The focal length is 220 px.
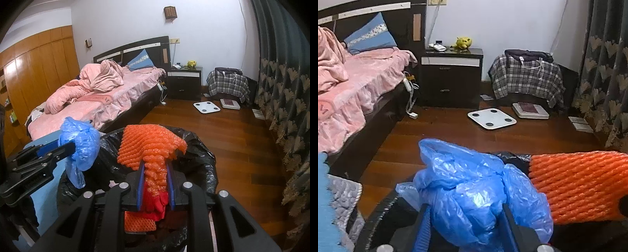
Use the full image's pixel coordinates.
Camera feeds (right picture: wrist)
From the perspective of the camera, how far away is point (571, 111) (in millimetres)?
1909

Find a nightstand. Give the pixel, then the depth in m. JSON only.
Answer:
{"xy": [451, 75], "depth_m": 1.683}

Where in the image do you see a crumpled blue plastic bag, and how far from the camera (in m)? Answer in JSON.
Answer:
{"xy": [478, 195], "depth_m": 0.109}

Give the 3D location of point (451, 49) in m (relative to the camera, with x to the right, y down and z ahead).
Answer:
(-0.173, -0.661, 1.766)

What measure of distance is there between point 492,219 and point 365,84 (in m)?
1.15

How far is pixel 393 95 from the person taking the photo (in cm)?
133.9

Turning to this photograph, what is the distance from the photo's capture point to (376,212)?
0.720 feet

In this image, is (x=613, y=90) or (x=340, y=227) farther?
(x=613, y=90)

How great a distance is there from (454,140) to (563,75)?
1.17 metres

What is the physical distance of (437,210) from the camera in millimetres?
104

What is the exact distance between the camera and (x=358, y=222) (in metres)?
0.46

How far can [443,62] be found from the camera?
1645 millimetres

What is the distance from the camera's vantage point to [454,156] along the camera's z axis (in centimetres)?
12.7

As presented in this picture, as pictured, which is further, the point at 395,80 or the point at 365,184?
the point at 395,80

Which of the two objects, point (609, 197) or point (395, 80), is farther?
point (395, 80)

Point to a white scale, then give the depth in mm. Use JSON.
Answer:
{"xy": [492, 119], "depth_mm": 1638}

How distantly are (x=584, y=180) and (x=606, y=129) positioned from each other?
1.51 metres

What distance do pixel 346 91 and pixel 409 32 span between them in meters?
1.15

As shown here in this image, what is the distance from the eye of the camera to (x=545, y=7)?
5.701ft

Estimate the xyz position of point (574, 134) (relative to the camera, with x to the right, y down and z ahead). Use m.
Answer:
(0.801, 0.044, 1.578)
